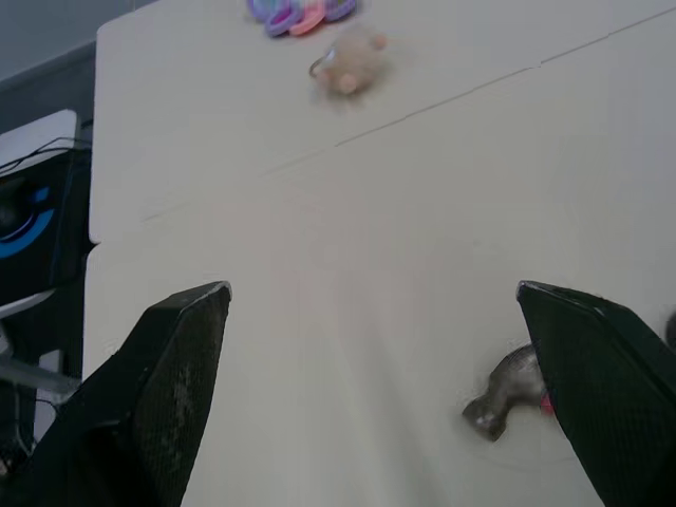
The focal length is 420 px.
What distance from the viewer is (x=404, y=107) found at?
365mm

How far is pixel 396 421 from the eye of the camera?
0.766 ft

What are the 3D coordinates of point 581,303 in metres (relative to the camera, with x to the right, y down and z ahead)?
(0.046, 0.009, 0.078)

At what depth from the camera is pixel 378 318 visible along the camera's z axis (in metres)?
0.27

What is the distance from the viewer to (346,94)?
389 millimetres

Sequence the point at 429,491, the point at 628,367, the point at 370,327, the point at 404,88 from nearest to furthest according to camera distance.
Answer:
the point at 628,367
the point at 429,491
the point at 370,327
the point at 404,88

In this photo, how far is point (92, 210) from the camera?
1.311ft

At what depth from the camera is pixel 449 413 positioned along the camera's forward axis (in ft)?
0.75

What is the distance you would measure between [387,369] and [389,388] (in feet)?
0.04

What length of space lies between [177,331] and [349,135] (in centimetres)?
31.6

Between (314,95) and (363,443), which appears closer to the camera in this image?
(363,443)

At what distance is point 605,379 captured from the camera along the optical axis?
0.229 ft

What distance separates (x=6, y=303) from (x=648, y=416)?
24.40 inches

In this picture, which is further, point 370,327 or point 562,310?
point 370,327

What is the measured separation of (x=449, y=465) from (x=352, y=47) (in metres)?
0.32

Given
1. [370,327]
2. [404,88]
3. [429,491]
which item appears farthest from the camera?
[404,88]

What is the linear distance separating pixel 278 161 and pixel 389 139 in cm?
9.8

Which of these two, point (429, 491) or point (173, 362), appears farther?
point (429, 491)

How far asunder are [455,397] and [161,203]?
0.30 m

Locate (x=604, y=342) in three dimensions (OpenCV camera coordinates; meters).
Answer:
(0.045, 0.015, 0.070)

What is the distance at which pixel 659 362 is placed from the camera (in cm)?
6.2

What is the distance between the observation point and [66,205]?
1.796 feet

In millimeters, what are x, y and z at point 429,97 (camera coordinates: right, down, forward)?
(78, -138, 364)
